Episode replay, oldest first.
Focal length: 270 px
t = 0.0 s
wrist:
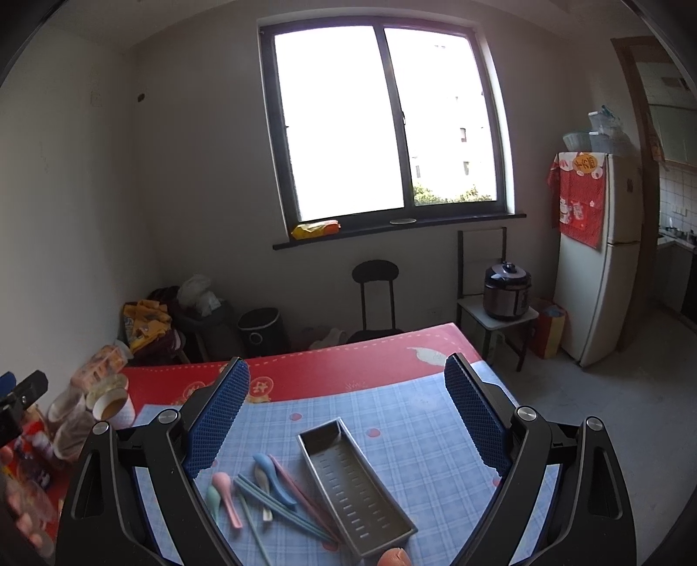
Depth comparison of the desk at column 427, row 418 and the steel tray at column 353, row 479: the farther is the desk.
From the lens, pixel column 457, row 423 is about 464 millimetres away.
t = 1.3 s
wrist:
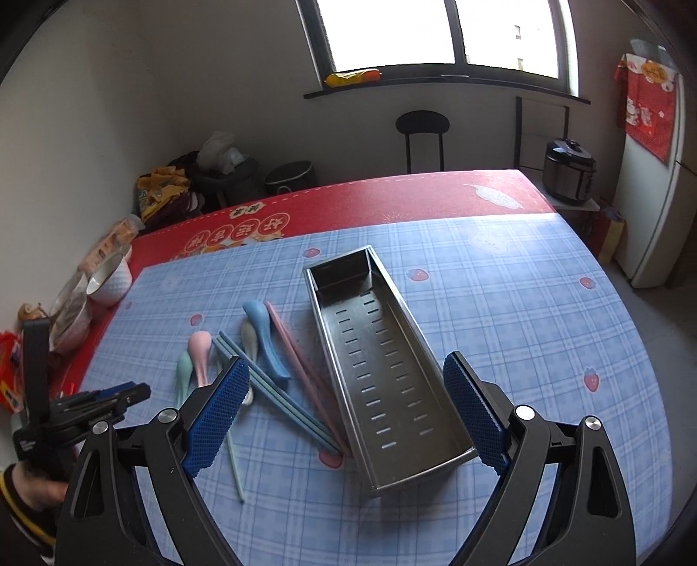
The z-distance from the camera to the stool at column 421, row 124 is 1001 millimetres.
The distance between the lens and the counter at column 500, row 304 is 295 millimetres.
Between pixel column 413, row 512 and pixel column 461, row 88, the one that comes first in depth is pixel column 413, row 512.
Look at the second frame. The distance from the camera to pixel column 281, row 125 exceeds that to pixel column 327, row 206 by 562 millimetres.
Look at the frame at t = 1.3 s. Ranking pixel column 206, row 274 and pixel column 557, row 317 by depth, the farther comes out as pixel column 206, row 274.
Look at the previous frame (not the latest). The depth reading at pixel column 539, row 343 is 1484 millimetres.
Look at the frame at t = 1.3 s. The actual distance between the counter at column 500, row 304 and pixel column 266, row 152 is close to 1304 millimetres.
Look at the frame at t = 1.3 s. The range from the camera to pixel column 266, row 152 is 1207 millimetres.
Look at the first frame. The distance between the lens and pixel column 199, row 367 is 774 millimetres.
